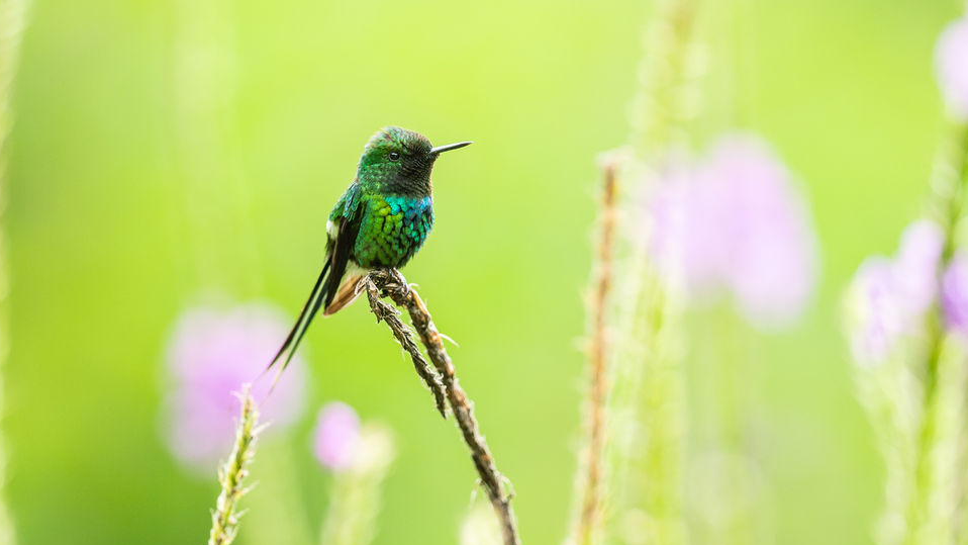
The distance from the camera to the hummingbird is forty-four centimetres.
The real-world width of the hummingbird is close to two centimetres.
